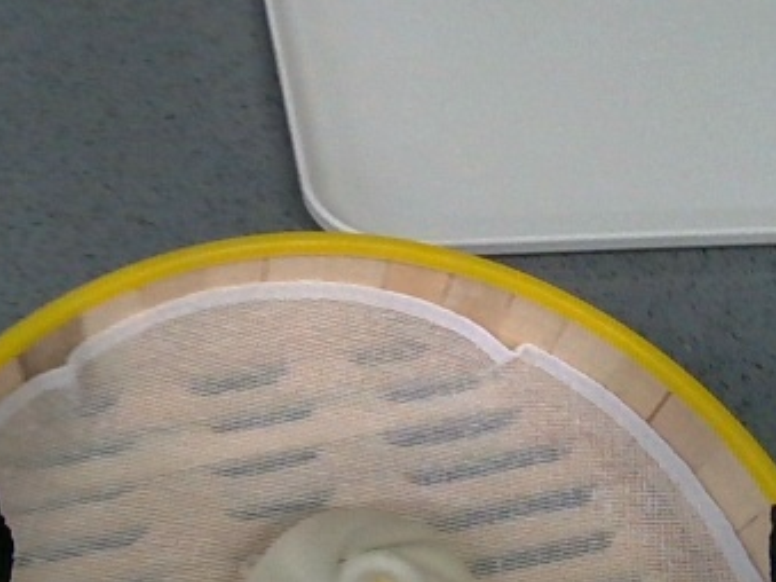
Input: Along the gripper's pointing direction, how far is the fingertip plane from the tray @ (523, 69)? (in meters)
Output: 0.350 m
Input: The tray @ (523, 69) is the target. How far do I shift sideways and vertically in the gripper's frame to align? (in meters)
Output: right 0.094 m / down 0.033 m
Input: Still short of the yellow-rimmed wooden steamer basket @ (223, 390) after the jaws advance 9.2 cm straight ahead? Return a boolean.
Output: true
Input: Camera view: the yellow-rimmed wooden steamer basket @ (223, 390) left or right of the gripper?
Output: left
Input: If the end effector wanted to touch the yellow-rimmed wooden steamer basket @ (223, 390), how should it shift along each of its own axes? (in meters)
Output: left 0.030 m / down 0.070 m / forward 0.136 m
